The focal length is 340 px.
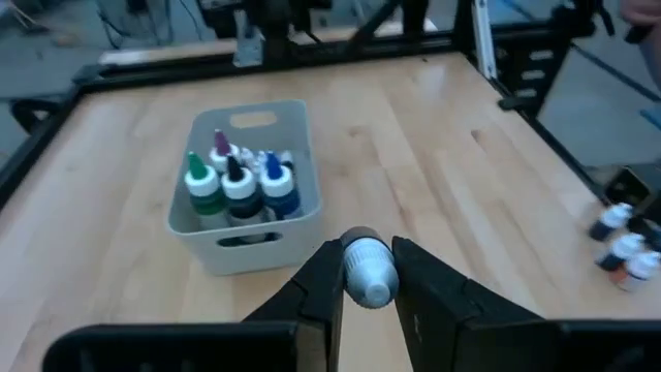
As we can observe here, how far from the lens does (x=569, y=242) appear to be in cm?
35.1

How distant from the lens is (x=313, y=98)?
0.573 m

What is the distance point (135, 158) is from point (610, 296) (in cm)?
59.4

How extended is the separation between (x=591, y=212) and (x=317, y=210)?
1.044 feet

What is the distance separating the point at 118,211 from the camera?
41.6 centimetres

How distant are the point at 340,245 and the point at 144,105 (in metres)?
0.613

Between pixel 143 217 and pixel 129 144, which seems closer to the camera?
pixel 143 217

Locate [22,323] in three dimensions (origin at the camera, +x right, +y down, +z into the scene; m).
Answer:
(-0.300, 0.129, 0.320)

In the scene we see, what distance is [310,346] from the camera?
43 millimetres

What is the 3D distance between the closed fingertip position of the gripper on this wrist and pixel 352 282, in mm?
20

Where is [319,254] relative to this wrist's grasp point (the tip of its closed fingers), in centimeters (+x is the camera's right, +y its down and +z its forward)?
(-1.4, -0.1, -1.7)

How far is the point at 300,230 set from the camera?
0.988 ft

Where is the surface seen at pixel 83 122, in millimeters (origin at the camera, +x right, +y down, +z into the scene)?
(-421, -114, 558)

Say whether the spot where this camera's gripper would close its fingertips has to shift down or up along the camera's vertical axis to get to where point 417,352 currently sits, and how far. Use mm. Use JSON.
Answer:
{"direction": "down", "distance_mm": 21}

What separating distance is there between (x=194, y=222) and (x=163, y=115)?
12.35 inches

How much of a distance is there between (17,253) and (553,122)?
95.99 inches

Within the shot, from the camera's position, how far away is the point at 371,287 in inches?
3.40

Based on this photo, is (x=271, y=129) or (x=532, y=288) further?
(x=271, y=129)

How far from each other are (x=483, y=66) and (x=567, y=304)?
444 mm

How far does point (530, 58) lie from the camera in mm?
708

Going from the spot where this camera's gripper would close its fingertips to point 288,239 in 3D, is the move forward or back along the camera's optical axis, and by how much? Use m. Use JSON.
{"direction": "forward", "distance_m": 0.196}

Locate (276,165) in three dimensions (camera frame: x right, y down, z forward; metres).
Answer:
(-0.050, -0.021, 0.293)

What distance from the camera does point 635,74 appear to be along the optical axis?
2.384 meters

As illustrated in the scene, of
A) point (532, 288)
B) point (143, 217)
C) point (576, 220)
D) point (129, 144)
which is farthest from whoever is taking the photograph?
point (129, 144)

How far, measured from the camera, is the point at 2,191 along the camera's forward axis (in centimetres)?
43.8

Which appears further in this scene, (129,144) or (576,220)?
(129,144)

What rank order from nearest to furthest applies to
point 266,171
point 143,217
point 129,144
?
point 266,171, point 143,217, point 129,144
